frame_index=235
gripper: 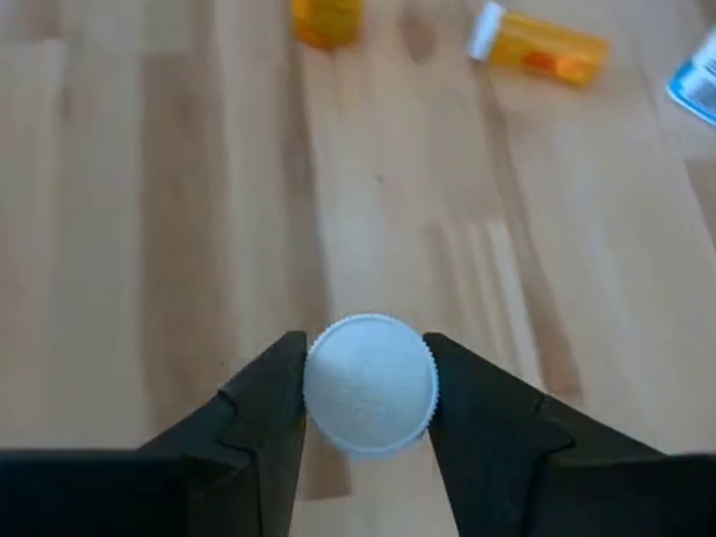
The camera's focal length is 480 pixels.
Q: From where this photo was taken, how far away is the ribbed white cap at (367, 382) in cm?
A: 8.8
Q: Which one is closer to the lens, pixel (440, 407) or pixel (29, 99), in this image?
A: pixel (440, 407)
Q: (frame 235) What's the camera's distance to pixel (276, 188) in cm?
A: 24.2
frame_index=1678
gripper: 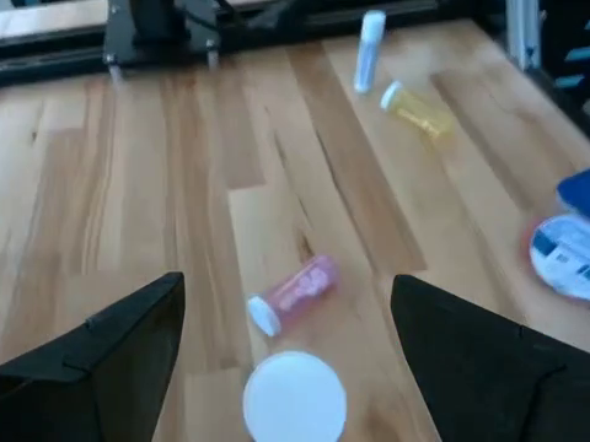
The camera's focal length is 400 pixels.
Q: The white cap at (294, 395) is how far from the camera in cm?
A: 17.7
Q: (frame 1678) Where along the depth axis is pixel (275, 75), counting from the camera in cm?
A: 42.8
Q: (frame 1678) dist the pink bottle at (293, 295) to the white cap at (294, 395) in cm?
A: 9.1
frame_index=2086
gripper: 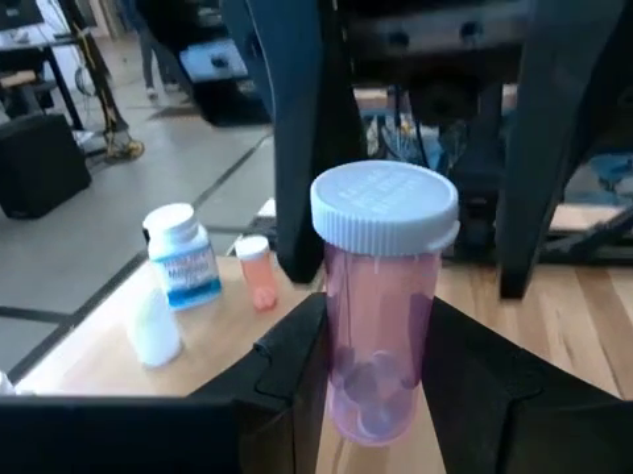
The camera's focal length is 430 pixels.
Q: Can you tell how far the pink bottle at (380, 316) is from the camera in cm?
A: 8.4
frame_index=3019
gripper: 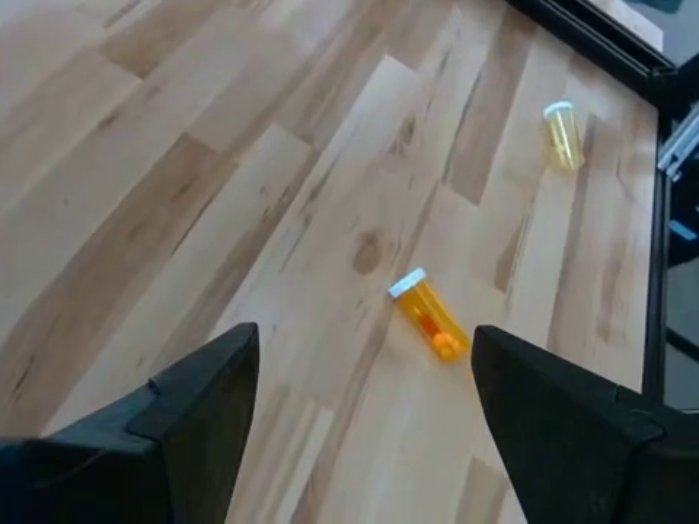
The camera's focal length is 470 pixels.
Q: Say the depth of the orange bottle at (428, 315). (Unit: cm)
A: 32.3
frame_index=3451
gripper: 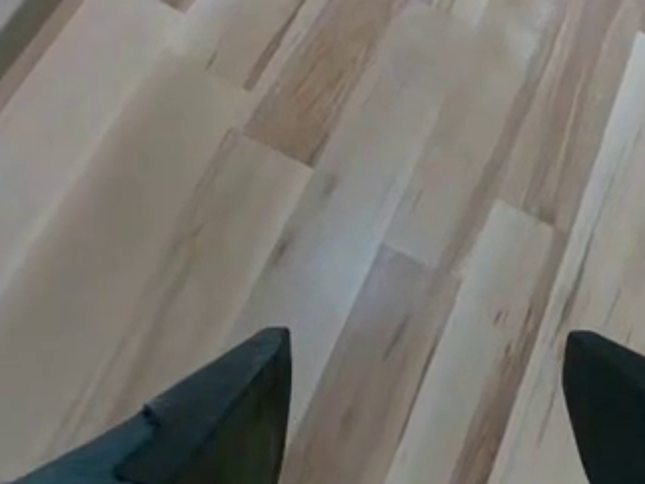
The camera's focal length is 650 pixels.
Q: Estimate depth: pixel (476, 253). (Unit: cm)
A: 31.7
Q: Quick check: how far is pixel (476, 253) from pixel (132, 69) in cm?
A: 18.9
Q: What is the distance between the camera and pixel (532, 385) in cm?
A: 30.2
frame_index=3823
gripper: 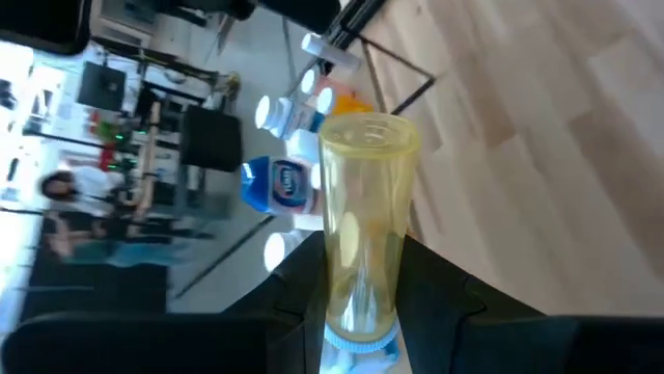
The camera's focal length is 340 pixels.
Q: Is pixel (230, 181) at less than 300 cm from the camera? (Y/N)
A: N
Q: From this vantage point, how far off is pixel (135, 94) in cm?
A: 372.1
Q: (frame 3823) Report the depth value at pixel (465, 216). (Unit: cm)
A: 42.8
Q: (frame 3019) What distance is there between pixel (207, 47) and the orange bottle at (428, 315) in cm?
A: 26.2
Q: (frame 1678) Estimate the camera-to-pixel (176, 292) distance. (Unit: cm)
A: 9.2
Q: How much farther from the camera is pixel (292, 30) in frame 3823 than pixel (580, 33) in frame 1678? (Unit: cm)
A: 248.3
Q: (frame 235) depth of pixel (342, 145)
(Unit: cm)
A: 25.0
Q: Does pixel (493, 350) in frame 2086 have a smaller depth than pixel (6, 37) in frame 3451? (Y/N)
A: Y
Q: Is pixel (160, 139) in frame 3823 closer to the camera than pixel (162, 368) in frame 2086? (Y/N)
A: N
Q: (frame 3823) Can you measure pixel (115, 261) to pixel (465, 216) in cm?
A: 430.2
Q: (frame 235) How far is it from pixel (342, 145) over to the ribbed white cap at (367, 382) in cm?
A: 18.3
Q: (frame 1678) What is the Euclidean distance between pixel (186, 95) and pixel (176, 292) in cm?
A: 36.0
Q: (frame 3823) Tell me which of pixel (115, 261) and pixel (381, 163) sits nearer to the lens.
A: pixel (381, 163)
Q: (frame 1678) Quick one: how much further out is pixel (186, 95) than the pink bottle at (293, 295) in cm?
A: 14.5
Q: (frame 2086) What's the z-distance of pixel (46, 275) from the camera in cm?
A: 240.4
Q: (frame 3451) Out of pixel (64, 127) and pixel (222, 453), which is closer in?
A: pixel (222, 453)
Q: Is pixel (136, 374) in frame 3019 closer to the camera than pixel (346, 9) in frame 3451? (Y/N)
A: Y
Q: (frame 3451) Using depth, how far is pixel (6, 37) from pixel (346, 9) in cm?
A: 22.1
